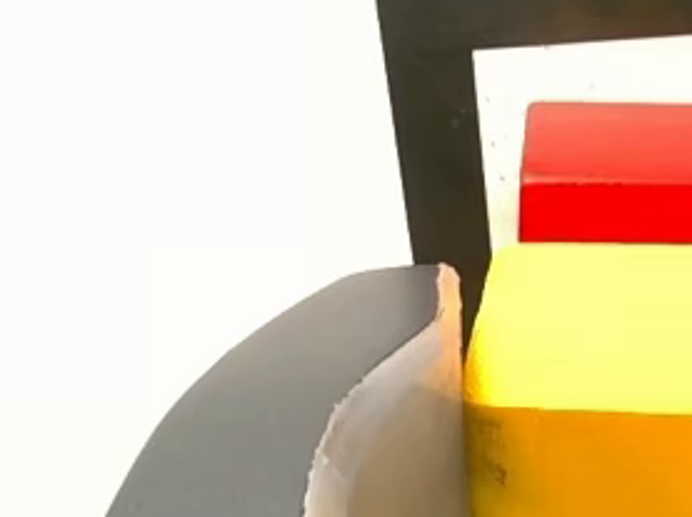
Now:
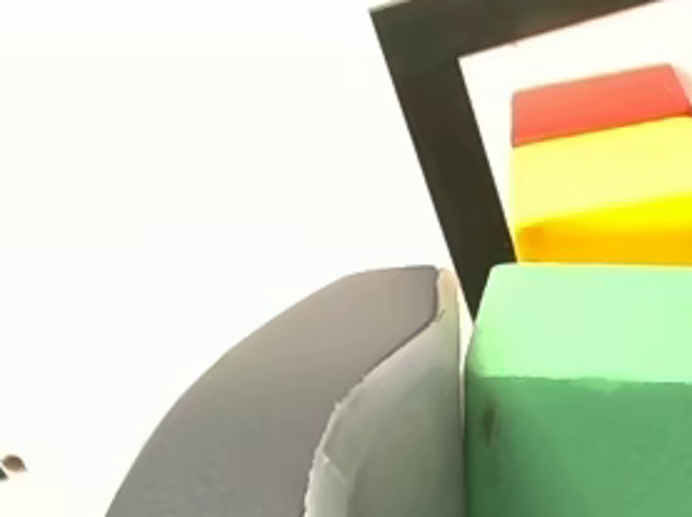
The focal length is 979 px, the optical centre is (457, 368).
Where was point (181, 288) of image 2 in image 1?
[81, 254]
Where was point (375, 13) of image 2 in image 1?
out of view
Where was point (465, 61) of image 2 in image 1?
[481, 55]
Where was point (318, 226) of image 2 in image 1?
[262, 214]
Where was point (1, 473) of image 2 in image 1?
out of view
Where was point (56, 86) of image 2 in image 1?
out of view
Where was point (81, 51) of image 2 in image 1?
out of view
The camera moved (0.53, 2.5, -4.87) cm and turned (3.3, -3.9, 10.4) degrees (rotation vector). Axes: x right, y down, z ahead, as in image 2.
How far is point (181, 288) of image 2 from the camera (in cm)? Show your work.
Match in image 1: (81, 254)
Lens distortion: small
Without the rotation = (81, 254) rotated by (-3.3, 3.9, -10.4) degrees = (147, 374)
Disparity in y = 374 − 288 = 86 px
Pixels from centre = 374 − 368 = 6 px
Depth = (focal length × move down − pixels from centre × move ahead) ÷ disparity = (979 × 2.5 − 6 × (-4.87)) ÷ 86 = (2447.5 − (-29.22)) ÷ 86 = 2476.72 ÷ 86 = 28.8 cm
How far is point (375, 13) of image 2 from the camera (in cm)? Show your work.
Match in image 1: out of view, so can't triangulate
Depth by eye ≈ 24.1 cm
